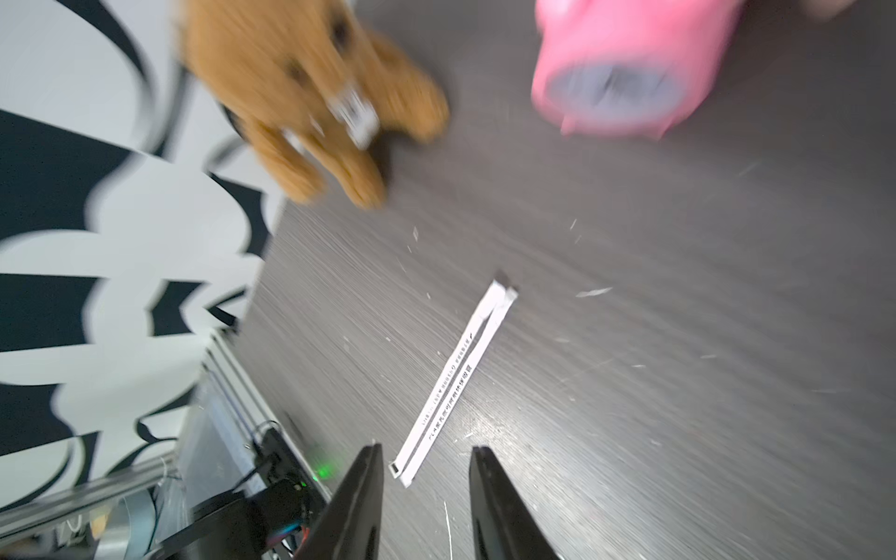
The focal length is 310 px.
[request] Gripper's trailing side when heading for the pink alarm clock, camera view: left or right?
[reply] left
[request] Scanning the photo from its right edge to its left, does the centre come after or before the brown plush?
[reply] before
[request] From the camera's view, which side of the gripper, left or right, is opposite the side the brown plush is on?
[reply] right
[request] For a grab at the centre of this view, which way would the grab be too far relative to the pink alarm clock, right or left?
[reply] left
